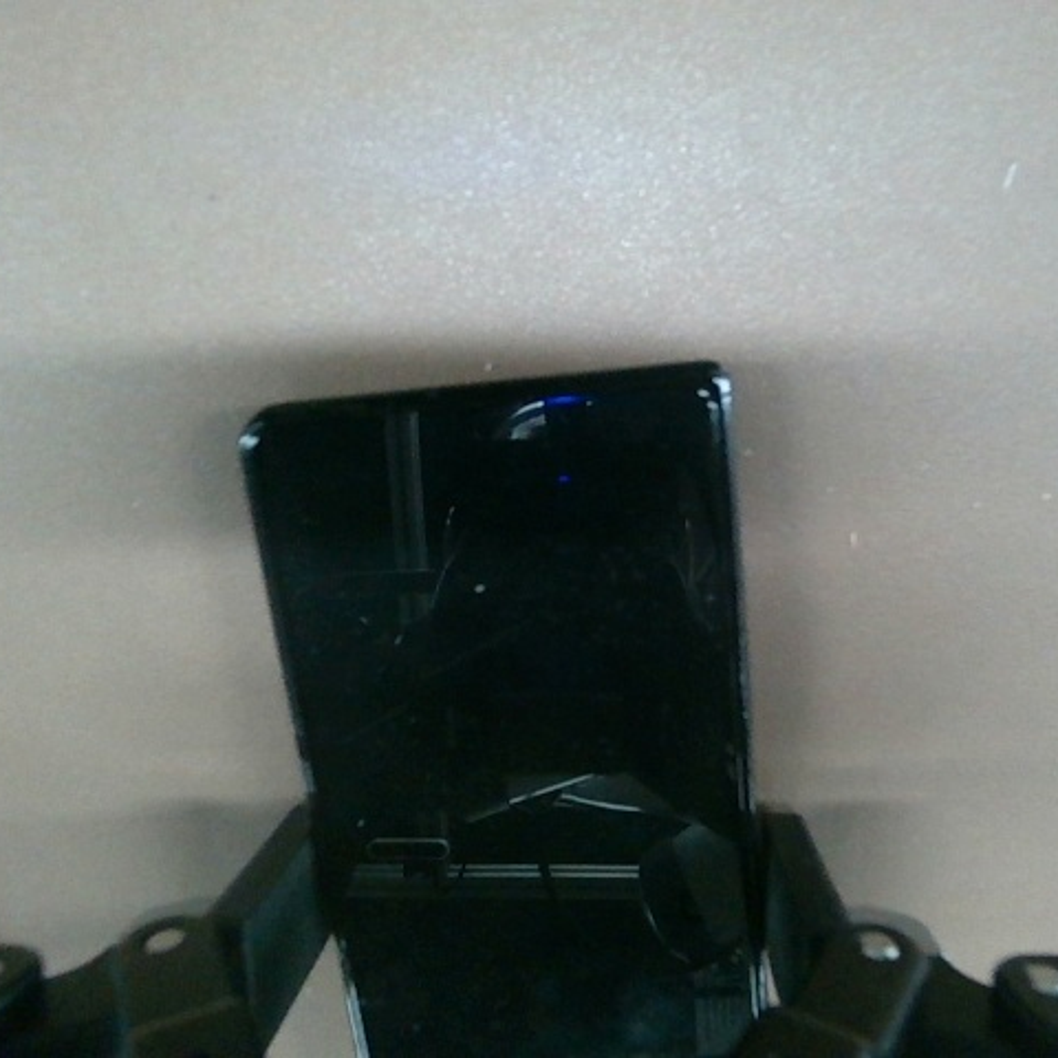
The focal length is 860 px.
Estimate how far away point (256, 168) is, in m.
0.12
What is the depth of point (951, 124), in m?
0.12
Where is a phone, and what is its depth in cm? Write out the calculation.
Location: (501, 563)
Edge pixels: (298, 734), (743, 707)
Size in the image = √((743 - 298)² + (734 - 707)²) = 446 px
True size ≈ 6.8 cm
Distance = focal length · true size / size in the image = 860 · 6.8 / 446 = 13.1 cm
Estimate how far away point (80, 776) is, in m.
0.15
